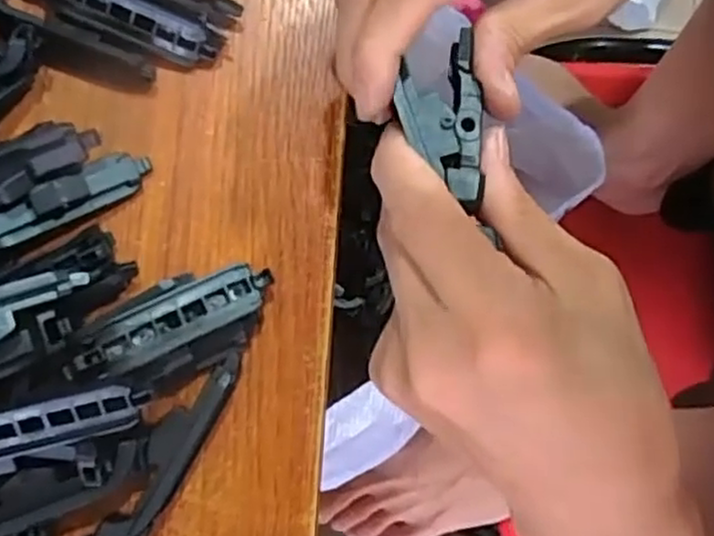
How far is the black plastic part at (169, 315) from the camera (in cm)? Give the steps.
Edge pixels: (74, 379), (269, 271)
Physical size ≈ 7.9 cm
Apparent size = √((269 − 74)² + (379 − 271)²) = 223 px
Focal length ≈ 700 px
Distance from the camera = focal length × physical size / apparent size = 700 × 7.9 / 223 = 24.8 cm
